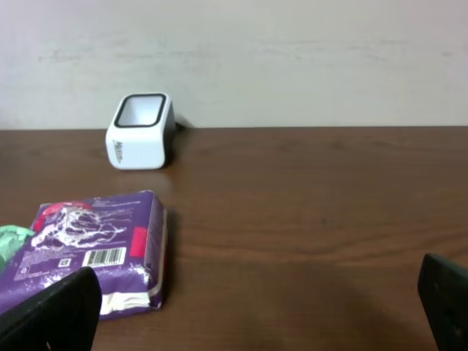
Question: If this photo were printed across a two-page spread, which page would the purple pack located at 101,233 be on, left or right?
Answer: left

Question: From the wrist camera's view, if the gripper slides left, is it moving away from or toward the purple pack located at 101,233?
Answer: toward

